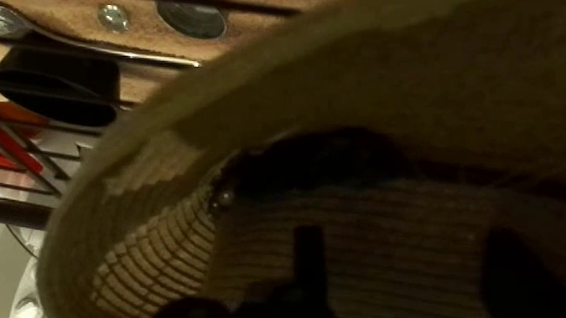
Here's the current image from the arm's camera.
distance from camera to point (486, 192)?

around 0.158 m

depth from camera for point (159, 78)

around 0.472 m

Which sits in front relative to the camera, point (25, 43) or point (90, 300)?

point (90, 300)

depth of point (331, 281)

around 0.160 m

